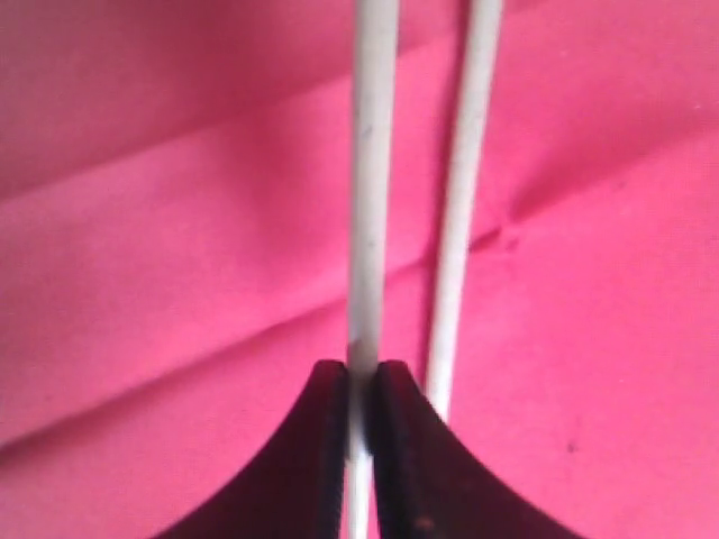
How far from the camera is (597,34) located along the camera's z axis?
13.3 cm

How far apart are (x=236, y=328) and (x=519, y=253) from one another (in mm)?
77

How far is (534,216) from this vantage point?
0.146 metres

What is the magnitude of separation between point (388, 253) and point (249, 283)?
1.41 inches

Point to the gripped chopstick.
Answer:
(371,168)

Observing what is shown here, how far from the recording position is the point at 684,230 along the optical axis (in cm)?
15.6

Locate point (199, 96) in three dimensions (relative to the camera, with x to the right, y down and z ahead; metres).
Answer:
(-0.035, -0.033, 0.122)

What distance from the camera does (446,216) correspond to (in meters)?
0.141

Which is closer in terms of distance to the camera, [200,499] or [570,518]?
[200,499]

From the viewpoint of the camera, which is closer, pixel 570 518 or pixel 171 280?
pixel 171 280

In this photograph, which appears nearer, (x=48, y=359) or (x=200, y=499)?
(x=48, y=359)

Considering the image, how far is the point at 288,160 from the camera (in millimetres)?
130

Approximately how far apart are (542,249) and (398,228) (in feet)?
0.134

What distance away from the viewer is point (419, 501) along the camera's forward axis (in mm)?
68

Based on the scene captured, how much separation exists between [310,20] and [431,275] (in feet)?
0.227

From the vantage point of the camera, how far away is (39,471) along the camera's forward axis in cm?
14.4

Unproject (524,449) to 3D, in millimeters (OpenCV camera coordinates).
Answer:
(51, 62, 171)

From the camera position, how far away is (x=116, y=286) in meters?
0.133
